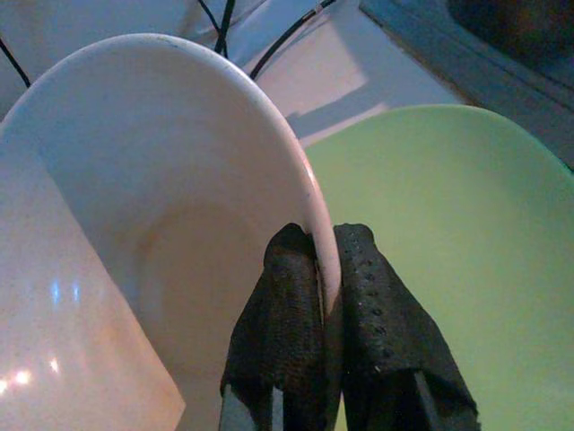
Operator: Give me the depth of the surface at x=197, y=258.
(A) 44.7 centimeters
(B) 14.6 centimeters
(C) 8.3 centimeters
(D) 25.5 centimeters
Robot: B
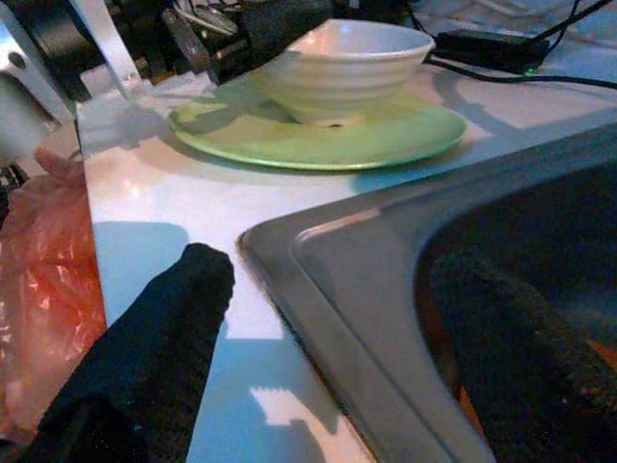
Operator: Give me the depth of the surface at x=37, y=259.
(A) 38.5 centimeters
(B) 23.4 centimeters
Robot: A
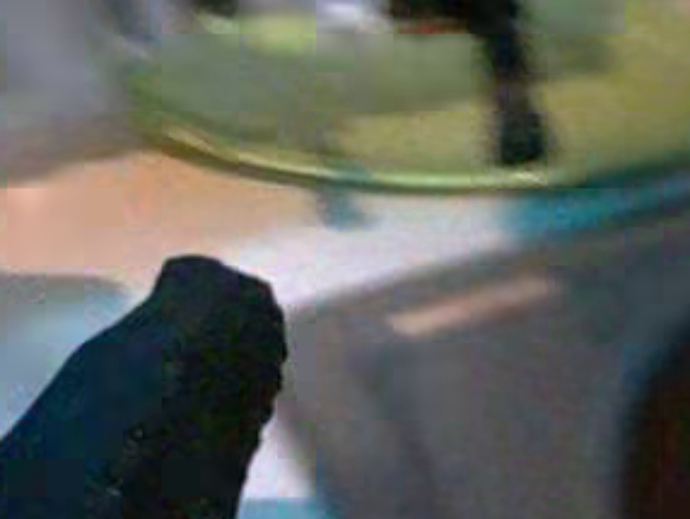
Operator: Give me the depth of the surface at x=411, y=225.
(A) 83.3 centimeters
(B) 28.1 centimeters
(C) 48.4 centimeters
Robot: B
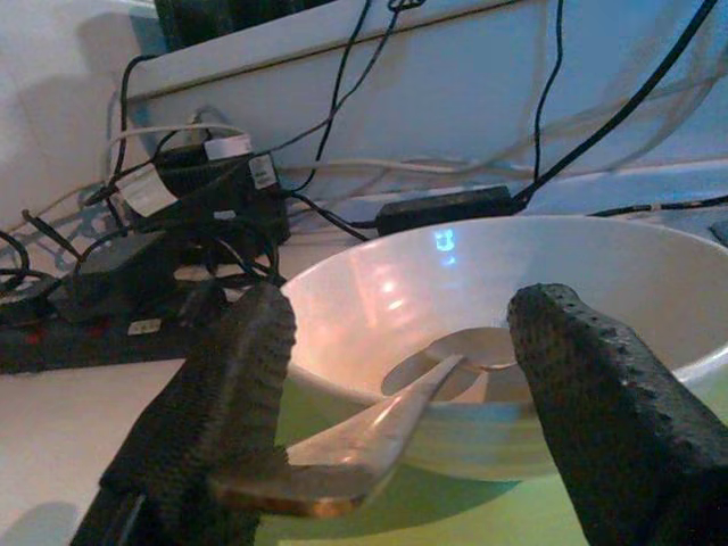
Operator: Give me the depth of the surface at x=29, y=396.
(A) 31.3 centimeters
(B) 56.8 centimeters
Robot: A
